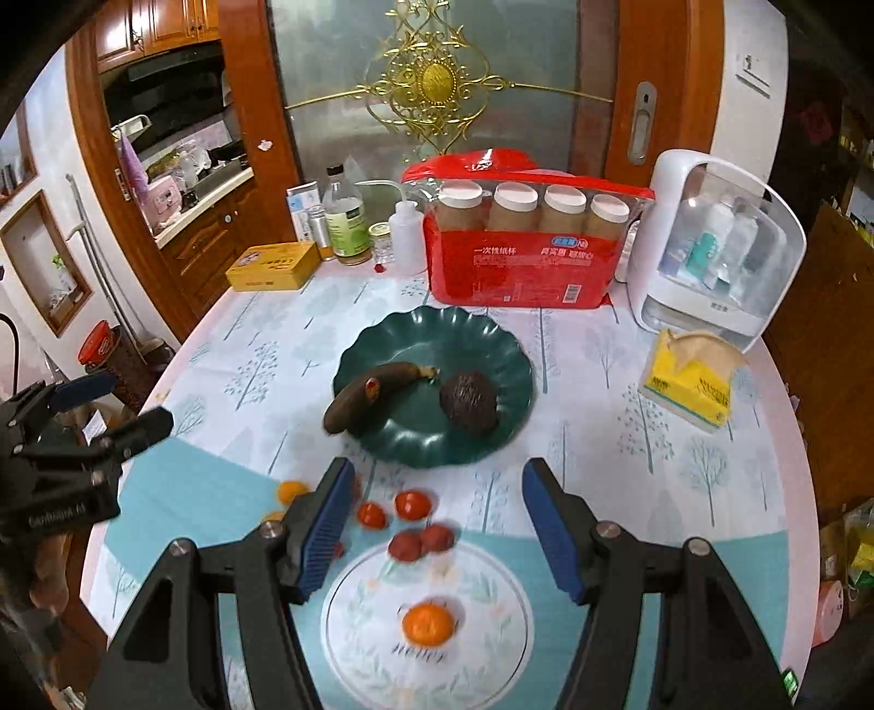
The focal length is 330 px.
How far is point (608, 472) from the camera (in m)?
0.33
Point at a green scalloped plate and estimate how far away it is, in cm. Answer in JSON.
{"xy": [437, 327], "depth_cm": 46.0}
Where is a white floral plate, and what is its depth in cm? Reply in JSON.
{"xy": [492, 645], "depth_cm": 23.1}
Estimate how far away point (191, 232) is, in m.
1.03
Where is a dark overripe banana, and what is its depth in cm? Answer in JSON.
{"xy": [371, 393], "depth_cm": 36.4}
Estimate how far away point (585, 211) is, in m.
0.36
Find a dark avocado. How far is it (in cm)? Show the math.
Location: (468, 403)
Endpoints: (466, 372), (471, 435)
Size in pixels = sqrt((471 - 466)^2 + (435 - 372)^2) = 63 px
True size ≈ 6.6 cm
Depth = focal length * true size / size in pixels = 330 * 6.6 / 63 = 34.6 cm
